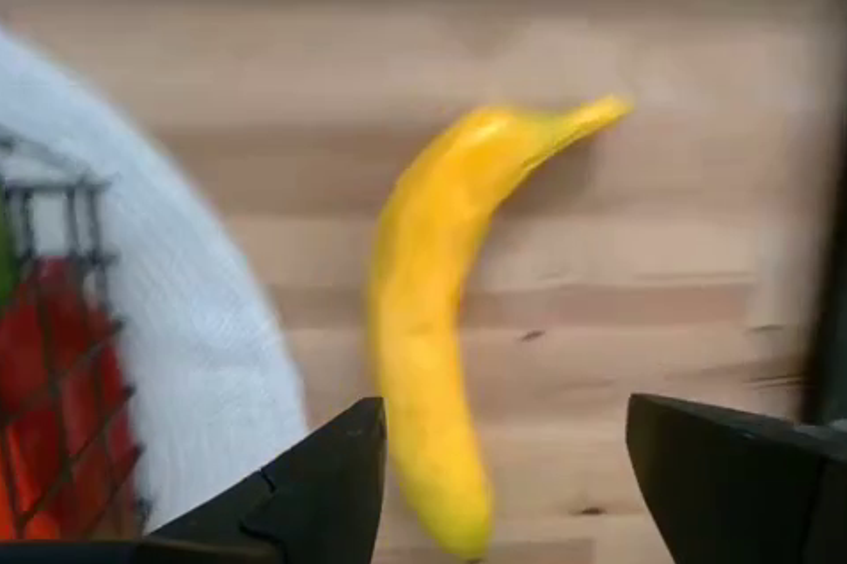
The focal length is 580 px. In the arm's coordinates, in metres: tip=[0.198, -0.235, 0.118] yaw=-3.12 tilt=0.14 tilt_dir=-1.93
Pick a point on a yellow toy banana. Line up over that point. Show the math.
Yellow toy banana: pixel (483, 156)
Going straight down, the gripper lands at: (466, 294)
Offset right in the picture ~ 0.003 m
Offset up in the picture ~ 0.053 m
Picture right, in the arm's axes = (cos(yaw), sin(yaw)) = (cos(-3.12), sin(-3.12)) = (-1.000, -0.022)
Picture up, in the arm's axes = (-sin(yaw), cos(yaw)) = (0.022, -1.000)
Move = offset right * picture right + offset up * picture up = 0.003 * (-1.000, -0.022) + 0.053 * (0.022, -1.000) = (-0.002, -0.053) m
Target = tip + move = (0.198, -0.235) + (-0.002, -0.053) = (0.196, -0.288) m
Distance to move = sqrt((-0.002)**2 + (-0.053)**2) = 0.053 m
Lined up to begin with (within 0.02 m)? 0.053 >= 0.02, so no
